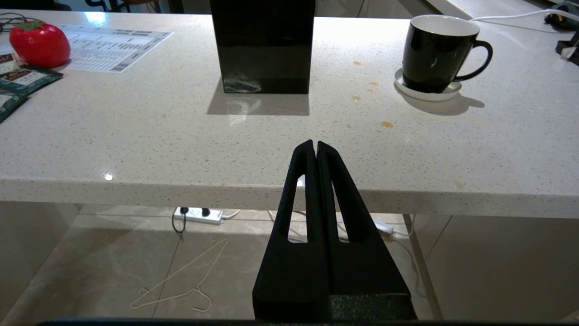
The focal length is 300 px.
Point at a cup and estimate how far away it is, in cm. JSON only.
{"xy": [441, 37], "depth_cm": 39.4}
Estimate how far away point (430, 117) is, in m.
0.425
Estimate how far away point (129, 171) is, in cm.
33.5
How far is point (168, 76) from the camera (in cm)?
51.0
